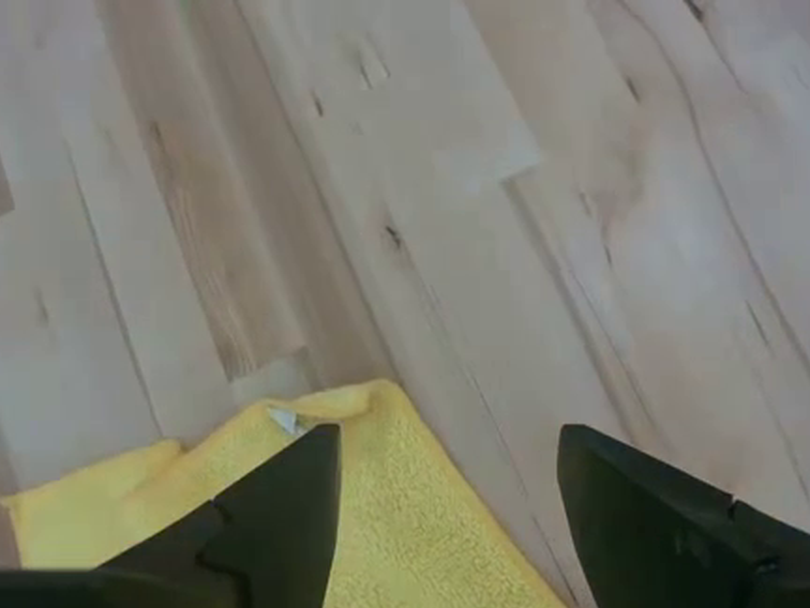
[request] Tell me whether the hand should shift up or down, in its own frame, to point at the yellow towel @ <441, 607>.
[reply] down
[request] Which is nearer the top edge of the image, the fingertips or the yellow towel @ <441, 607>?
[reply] the fingertips
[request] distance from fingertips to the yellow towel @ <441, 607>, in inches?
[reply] 6.8
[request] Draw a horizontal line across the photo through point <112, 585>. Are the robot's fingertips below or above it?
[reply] above
